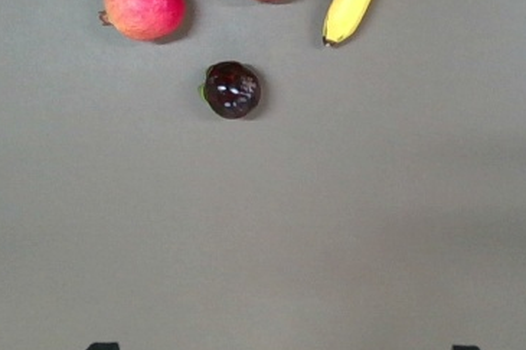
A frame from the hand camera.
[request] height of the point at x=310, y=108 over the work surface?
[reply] 0.0 centimetres
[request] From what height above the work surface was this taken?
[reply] 62.7 centimetres
